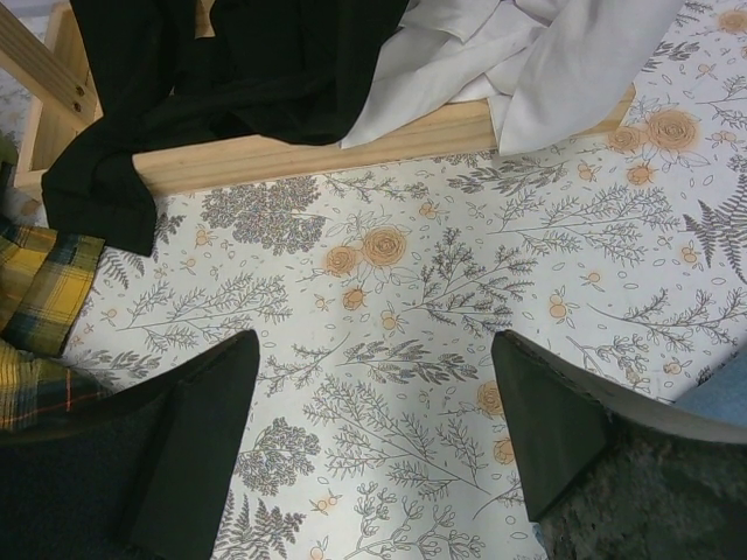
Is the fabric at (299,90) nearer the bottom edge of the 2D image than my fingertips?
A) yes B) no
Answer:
B
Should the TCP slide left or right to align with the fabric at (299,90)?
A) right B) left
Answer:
B
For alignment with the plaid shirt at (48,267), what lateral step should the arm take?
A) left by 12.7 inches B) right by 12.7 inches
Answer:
A
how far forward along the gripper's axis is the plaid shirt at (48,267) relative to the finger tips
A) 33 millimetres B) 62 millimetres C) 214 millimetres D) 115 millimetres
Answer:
C
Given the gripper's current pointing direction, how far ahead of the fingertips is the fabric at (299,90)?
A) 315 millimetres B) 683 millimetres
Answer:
A
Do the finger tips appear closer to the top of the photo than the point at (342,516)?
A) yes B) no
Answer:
A
